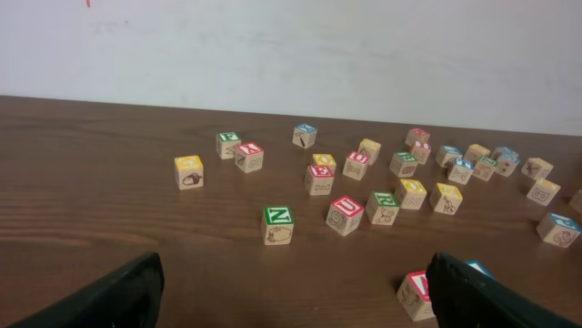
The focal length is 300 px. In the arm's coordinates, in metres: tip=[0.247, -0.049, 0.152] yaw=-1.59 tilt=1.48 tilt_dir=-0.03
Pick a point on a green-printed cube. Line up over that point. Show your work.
Green-printed cube: pixel (383, 206)
Spot straight below the gripper: below the picture
Gap right in the picture: about 0.131 m
Gap up in the picture: about 0.216 m
Picture right, in the arm's axes = (cos(yaw), sin(yaw)) = (cos(-1.59), sin(-1.59)) = (-0.019, -1.000)
Picture up, in the arm's axes = (-sin(yaw), cos(yaw)) = (1.000, -0.019)
Move = gap right * picture right + gap up * picture up = 0.131 * (-0.019, -1.000) + 0.216 * (1.000, -0.019) = (0.214, -0.135) m
Target = tip + move = (0.247, -0.049) + (0.214, -0.135) = (0.461, -0.184) m
Length of the move = sqrt(0.214^2 + (-0.135)^2) = 0.253 m
Lined up already (within 0.02 m)? 0.253 >= 0.02, so no
